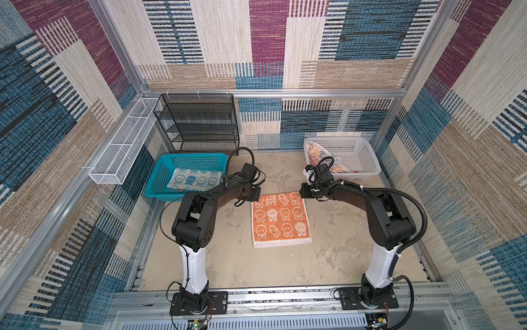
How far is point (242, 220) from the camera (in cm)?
96.7
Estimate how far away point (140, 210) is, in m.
0.94
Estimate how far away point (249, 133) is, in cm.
117.4
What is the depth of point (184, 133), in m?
1.15
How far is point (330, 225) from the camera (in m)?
0.94
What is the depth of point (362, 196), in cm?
59.2
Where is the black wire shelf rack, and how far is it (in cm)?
(193, 123), 111.5 cm
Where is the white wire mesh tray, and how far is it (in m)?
(132, 132), 0.830 m
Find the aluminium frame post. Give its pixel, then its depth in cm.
(378, 143), 120.3 cm
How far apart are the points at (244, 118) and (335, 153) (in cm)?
54.8
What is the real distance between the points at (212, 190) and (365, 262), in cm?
67.1
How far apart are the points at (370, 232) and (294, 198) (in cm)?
46.1
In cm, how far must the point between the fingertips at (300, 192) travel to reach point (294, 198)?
4.2
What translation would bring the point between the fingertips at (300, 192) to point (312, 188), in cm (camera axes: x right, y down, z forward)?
3.1, -2.7, -13.1
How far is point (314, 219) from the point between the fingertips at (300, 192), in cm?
14.2
